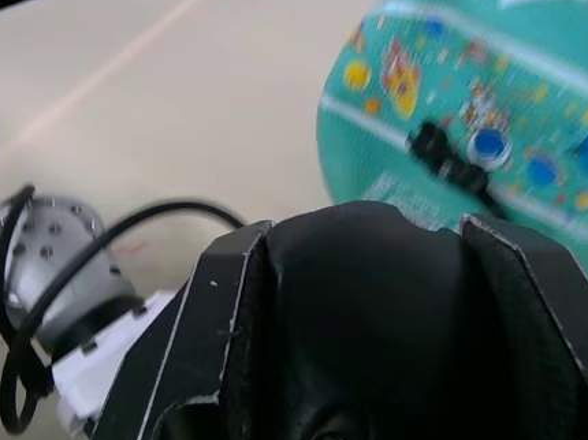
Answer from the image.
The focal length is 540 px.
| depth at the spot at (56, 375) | 214 millimetres |
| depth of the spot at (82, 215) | 265 millimetres |
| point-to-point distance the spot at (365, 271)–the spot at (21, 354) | 193 millimetres |
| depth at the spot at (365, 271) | 78 millimetres |
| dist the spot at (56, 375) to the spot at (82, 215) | 82 millimetres |
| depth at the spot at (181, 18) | 598 millimetres |
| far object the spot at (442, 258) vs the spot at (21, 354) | the spot at (21, 354) |
